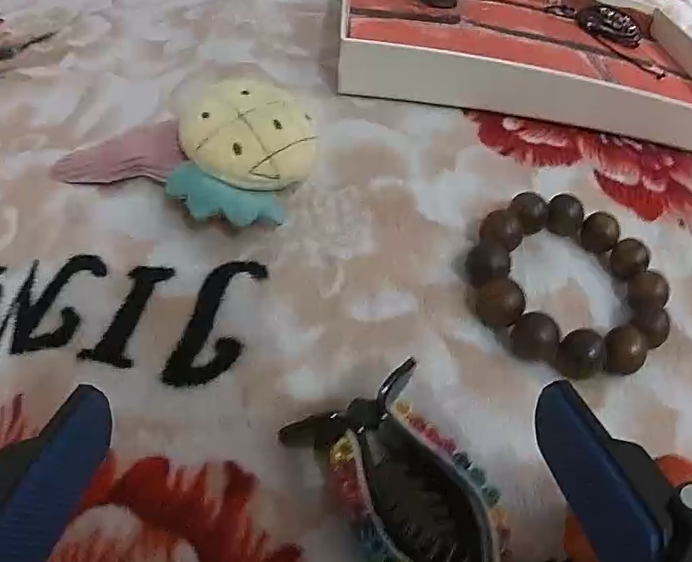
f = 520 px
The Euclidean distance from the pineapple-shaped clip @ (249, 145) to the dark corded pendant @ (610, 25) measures 0.400 meters.
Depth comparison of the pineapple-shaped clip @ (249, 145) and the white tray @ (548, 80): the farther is the white tray.
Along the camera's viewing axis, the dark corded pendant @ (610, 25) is 0.402 meters out.
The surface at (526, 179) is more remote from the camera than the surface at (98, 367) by 0.092 meters.
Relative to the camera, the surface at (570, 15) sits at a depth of 0.424 meters.
